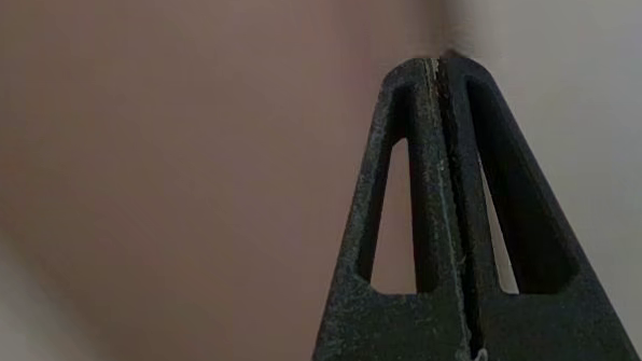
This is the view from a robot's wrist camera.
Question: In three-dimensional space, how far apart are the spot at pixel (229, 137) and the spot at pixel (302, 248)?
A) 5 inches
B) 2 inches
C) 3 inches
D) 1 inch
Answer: A) 5 inches

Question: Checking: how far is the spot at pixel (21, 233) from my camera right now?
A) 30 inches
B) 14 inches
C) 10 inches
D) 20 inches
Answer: D) 20 inches

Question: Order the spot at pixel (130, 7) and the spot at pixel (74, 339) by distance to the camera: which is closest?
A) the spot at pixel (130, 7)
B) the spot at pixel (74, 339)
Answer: A) the spot at pixel (130, 7)

